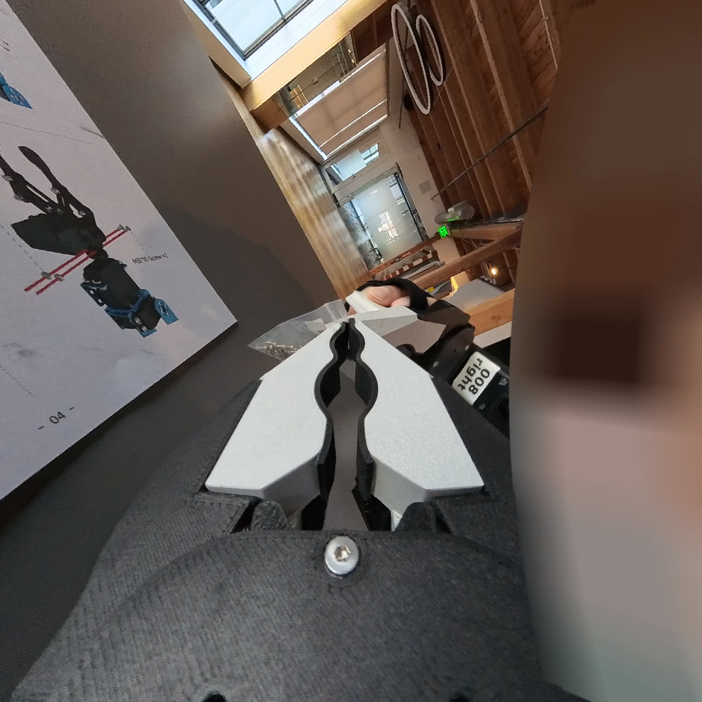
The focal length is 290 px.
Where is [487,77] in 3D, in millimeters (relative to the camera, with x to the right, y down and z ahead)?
(2058, -4124, 4438)

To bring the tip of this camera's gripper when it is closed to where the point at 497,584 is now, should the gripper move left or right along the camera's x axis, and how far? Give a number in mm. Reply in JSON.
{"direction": "right", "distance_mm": 24}

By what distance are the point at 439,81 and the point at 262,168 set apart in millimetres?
4585

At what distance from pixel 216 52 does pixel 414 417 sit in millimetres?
5981

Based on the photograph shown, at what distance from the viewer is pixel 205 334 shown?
0.153 metres

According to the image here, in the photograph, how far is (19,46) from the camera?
0.406 feet

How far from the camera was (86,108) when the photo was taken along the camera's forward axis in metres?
0.143

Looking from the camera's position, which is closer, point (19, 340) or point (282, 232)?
point (19, 340)

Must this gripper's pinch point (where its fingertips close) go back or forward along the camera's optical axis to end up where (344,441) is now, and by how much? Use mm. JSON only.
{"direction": "forward", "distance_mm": 91}

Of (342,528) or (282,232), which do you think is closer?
(342,528)

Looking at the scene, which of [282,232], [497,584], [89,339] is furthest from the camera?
[282,232]

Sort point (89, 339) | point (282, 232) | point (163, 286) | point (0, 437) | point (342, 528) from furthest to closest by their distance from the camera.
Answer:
point (282, 232)
point (342, 528)
point (163, 286)
point (89, 339)
point (0, 437)

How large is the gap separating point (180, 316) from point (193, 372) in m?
0.029

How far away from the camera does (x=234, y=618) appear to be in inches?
1.71

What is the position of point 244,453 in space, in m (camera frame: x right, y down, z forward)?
(-0.026, 0.025, 0.072)

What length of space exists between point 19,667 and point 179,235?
0.171 metres

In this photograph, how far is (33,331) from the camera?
87 mm

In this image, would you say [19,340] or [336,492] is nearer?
[19,340]

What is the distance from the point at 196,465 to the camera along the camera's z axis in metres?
0.070

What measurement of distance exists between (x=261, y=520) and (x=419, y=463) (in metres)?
0.036

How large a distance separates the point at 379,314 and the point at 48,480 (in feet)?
0.498

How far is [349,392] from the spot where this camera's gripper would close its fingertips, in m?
0.158

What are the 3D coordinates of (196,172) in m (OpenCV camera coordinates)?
(-0.111, -0.129, 0.213)

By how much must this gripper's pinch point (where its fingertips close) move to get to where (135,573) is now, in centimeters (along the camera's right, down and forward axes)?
(-3.7, 5.3, -10.1)

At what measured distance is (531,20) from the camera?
10.256ft

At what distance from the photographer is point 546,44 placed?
3.072 m

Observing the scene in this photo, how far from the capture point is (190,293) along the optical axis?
15.5cm
